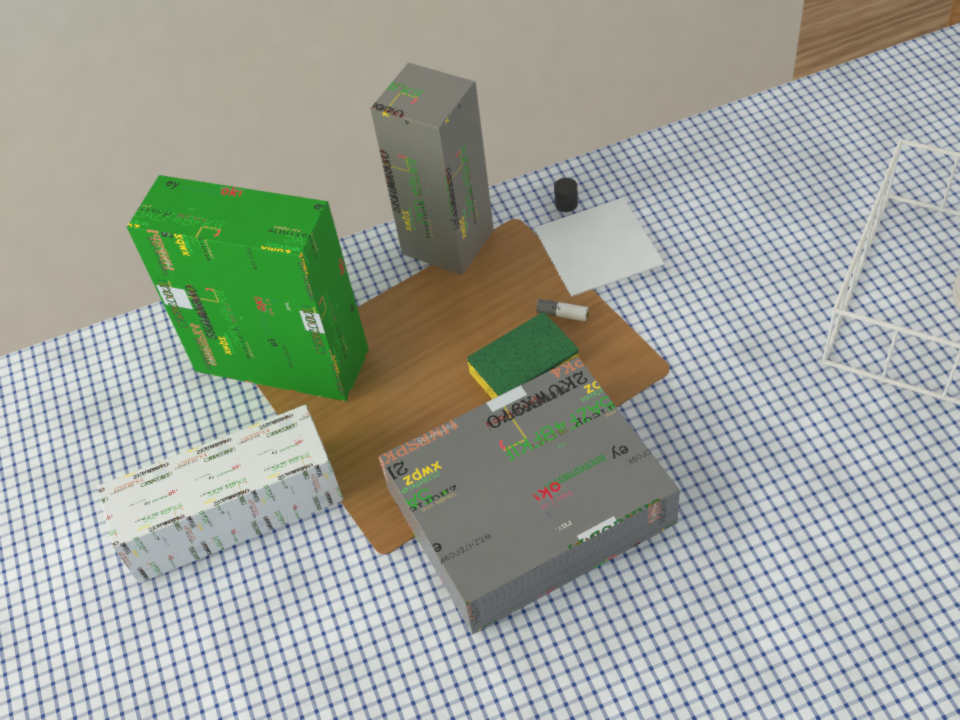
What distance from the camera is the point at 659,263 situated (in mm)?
1222

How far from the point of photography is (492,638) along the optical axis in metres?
1.001

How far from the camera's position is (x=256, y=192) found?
3.407ft

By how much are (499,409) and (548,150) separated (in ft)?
2.727

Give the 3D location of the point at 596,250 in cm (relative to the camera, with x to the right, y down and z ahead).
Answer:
(12.0, -11.2, 124.0)

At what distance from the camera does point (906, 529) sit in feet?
3.365

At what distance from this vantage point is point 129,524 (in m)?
1.018

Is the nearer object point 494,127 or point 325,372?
point 325,372

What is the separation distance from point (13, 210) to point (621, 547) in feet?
3.093

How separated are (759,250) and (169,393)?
607mm

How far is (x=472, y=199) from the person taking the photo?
119.7 cm

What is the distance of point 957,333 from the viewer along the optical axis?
3.746 feet

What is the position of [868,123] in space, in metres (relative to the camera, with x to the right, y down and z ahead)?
(0.425, -0.258, 1.320)

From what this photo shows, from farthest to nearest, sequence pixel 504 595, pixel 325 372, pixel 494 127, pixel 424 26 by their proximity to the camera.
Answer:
pixel 494 127
pixel 424 26
pixel 325 372
pixel 504 595

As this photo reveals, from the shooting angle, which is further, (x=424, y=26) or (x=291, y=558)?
(x=424, y=26)

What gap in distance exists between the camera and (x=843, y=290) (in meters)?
1.082

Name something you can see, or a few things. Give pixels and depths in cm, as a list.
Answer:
- box (529,492): 101.2 cm

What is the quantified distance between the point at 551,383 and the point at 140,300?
859mm
